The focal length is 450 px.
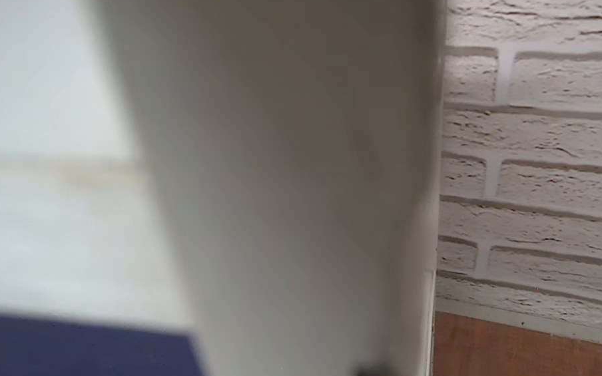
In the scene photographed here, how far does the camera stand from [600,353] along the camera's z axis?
38.3 centimetres

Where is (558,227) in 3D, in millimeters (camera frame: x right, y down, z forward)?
(251, 36, 401)

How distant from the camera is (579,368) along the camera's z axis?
0.38 metres

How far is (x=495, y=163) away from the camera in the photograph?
40.2cm

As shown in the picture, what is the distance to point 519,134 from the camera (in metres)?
0.38

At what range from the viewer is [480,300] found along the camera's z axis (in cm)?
47.4

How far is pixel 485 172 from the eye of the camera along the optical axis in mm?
410

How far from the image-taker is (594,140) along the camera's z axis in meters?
0.35

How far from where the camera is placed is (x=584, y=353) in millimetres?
386

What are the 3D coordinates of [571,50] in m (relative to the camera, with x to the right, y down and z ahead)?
(0.214, -0.102, 0.333)

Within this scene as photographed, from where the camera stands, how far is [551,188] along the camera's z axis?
38.7 centimetres

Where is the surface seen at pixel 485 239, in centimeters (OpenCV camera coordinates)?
(19.2, 5.0, 44.1)
